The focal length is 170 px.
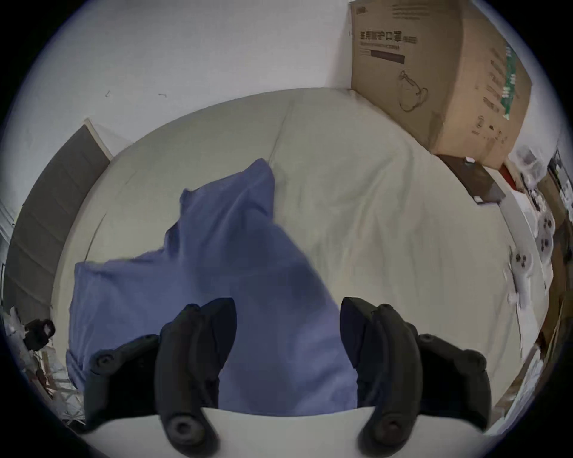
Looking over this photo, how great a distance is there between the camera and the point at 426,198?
0.220 metres

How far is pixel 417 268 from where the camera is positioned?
168mm

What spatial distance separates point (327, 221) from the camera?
0.214 metres

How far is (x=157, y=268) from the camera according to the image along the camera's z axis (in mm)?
202

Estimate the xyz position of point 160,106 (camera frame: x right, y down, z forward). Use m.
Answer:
(-0.648, -0.629, 0.553)

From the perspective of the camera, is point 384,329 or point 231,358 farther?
point 231,358

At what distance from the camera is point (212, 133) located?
16.12 inches

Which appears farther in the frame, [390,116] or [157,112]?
[157,112]

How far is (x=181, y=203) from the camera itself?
252 mm

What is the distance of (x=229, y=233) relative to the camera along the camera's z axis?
0.679 ft

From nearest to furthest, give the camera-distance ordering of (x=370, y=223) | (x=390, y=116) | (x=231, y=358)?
(x=231, y=358)
(x=370, y=223)
(x=390, y=116)

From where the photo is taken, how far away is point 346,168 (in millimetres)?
266

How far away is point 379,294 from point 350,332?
0.097 meters

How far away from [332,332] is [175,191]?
0.352 m

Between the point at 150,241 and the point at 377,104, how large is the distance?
780 mm

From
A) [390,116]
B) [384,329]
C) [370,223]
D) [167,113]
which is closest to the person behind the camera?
[384,329]

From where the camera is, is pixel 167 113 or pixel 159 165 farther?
pixel 167 113

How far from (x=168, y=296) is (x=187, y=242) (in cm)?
8.0

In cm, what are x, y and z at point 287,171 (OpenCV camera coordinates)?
(0.2, -9.6, 27.2)

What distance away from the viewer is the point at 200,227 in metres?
0.217

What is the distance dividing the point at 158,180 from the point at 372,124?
567mm

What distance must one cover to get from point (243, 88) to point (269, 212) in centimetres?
75.5

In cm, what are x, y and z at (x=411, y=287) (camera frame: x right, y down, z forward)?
(14.7, 6.9, 15.7)
